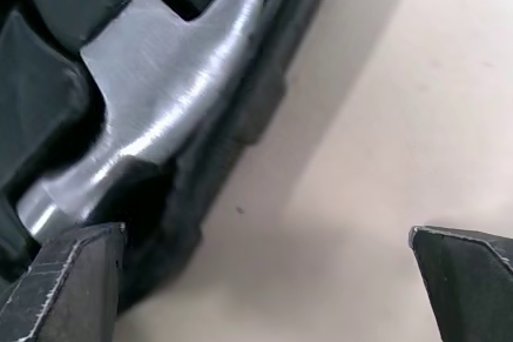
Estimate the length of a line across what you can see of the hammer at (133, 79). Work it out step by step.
Actual size ≈ 3.6 cm
Edge pixels: (84, 47), (210, 131)
Size in pixels = √((210 − 84)² + (131 − 47)²) = 151 px
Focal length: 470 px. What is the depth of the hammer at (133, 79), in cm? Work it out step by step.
Depth = focal length × actual size ÷ size in pixels = 470 × 3.6 ÷ 151 = 11.2 cm
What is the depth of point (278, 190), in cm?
11.8
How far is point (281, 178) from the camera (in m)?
0.118
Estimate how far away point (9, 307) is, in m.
0.064
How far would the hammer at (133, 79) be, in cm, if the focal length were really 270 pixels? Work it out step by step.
Depth = focal length × actual size ÷ size in pixels = 270 × 3.6 ÷ 151 = 6.4 cm
